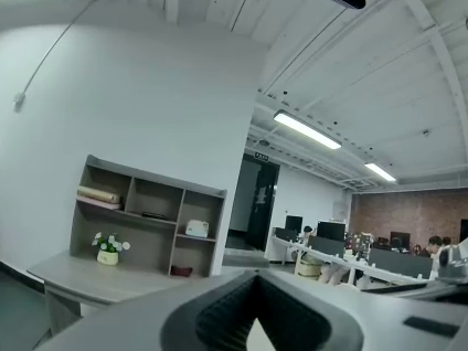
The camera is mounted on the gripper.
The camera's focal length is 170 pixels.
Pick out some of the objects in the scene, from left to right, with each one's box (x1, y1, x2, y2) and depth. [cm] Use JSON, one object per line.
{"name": "small potted plant", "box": [92, 232, 130, 266], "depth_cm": 72.4}
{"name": "flower vase", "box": [97, 251, 118, 266], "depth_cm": 71.7}
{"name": "white office desk", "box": [273, 237, 428, 285], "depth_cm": 164.3}
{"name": "fluorescent ceiling light", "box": [274, 111, 341, 149], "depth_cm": 197.2}
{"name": "black computer monitor", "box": [285, 215, 302, 234], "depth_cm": 368.7}
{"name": "black computer monitor", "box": [316, 222, 345, 242], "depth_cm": 257.0}

